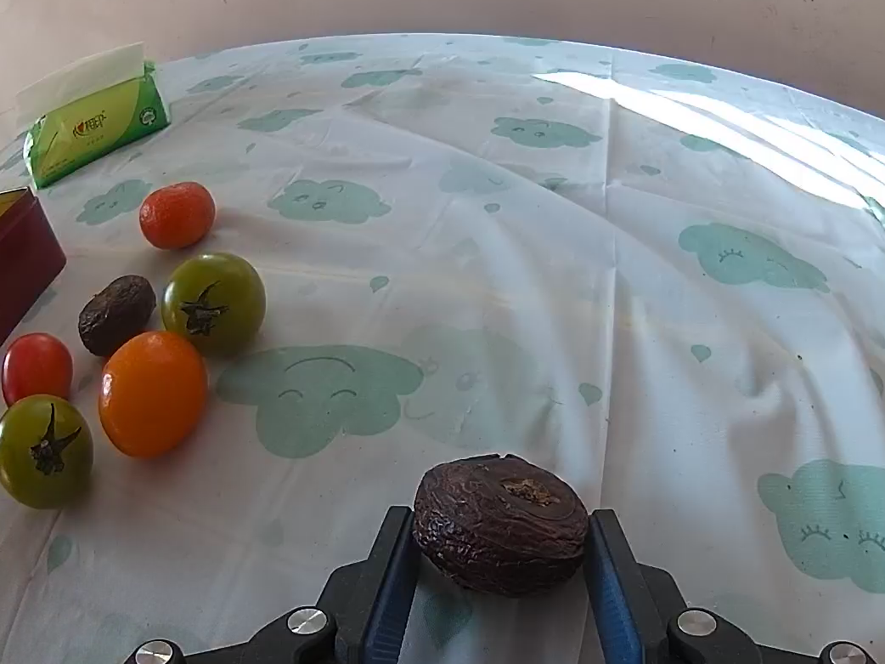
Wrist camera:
Q: Please check if the wrinkled dark fruit near x=500, y=535's width goes beyond 1in.
A: yes
Q: If I'm looking through this camera, how far away is the wrinkled dark fruit near x=500, y=535? Use inches. No need to be exact.
A: 4in.
